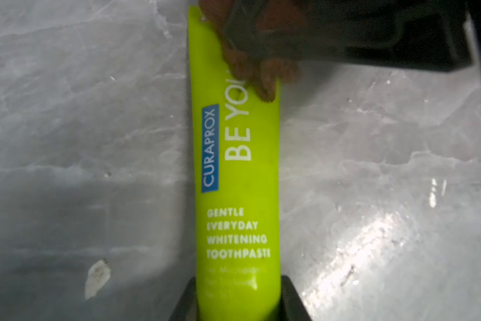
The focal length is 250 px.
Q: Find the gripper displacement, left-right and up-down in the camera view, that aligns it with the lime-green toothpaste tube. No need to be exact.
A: 0 cm left, 3 cm up.
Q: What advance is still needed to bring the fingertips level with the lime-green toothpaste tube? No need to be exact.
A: ~1 cm.
